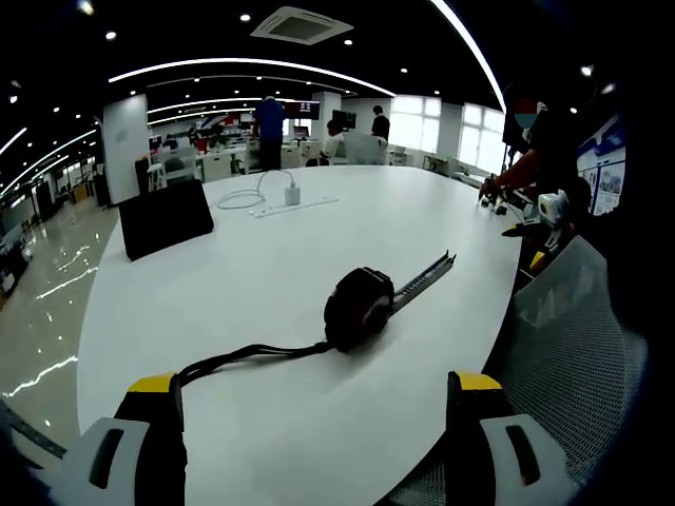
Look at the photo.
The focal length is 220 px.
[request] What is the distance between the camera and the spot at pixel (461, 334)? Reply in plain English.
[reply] I'd say 0.267 m.
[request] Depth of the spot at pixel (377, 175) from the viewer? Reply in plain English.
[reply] It's roughly 1.214 m from the lens.
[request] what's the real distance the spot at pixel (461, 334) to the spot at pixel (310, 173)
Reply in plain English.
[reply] It's about 1.054 m.
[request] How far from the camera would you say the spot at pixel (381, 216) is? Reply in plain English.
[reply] Looks like 0.621 m.
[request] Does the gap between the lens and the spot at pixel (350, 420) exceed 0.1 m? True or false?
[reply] true
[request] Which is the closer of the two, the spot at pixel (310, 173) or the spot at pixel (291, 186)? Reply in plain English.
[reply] The spot at pixel (291, 186) is closest.
